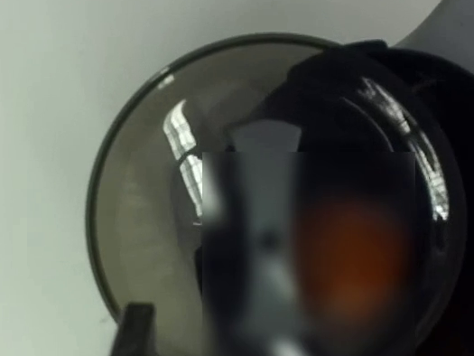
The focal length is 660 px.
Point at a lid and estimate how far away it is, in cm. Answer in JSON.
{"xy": [294, 287], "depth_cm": 18.8}
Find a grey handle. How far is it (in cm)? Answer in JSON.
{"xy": [471, 30], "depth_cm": 20.7}
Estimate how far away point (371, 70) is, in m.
0.179
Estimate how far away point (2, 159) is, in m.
0.258
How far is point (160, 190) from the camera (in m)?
0.198
